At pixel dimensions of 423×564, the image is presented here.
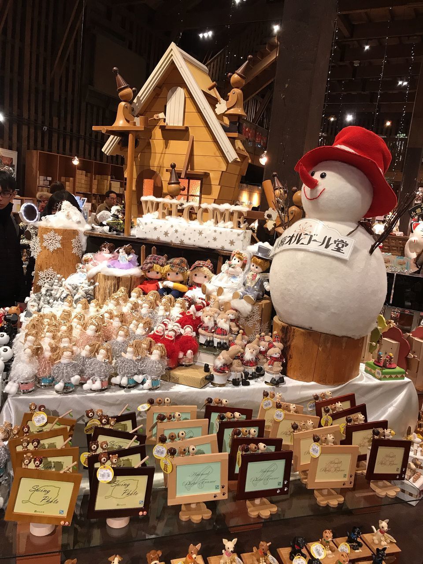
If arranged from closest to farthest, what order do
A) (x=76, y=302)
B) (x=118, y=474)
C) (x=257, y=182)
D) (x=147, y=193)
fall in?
(x=118, y=474) < (x=76, y=302) < (x=147, y=193) < (x=257, y=182)

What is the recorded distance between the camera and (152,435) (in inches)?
58.0

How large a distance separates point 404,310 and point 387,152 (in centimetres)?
188

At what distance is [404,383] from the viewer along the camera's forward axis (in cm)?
216

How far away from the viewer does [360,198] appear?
1759 millimetres

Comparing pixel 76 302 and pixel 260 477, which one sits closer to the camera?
pixel 260 477

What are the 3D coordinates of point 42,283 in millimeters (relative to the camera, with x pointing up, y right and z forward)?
(-13, -1121, 2592)

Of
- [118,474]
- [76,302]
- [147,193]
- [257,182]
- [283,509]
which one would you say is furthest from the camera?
[257,182]

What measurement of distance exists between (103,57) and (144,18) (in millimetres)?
1434

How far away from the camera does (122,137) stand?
3.23m

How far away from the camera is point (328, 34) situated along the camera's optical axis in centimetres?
297

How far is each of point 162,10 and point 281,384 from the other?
355 inches

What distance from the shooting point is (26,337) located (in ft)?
4.95

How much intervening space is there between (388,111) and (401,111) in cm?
29

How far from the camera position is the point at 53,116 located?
25.0ft

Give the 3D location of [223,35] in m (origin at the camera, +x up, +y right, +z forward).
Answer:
(4.71, 0.23, 7.49)

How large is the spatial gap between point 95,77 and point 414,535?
889 cm

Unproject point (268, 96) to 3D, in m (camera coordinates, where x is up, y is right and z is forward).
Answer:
(4.24, 1.31, 8.97)

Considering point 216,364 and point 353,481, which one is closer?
point 353,481

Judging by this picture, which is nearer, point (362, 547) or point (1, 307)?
point (362, 547)

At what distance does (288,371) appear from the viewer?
196cm

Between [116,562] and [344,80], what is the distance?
30.0 ft

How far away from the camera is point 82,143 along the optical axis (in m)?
8.36
